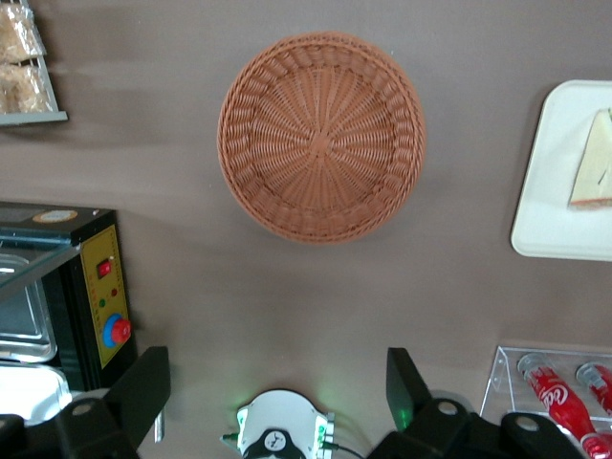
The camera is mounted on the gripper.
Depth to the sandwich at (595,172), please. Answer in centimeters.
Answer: 55.6 centimetres.
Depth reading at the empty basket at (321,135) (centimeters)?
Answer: 56.1 centimetres.
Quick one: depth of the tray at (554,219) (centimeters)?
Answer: 58.5 centimetres.
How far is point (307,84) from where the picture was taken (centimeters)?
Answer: 53.8 centimetres.
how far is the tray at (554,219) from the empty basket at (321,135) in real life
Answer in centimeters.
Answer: 39.2 centimetres.
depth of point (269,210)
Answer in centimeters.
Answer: 58.3 centimetres.
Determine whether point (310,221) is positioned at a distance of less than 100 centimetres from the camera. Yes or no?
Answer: Yes.
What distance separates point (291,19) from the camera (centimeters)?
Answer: 51.9 centimetres.
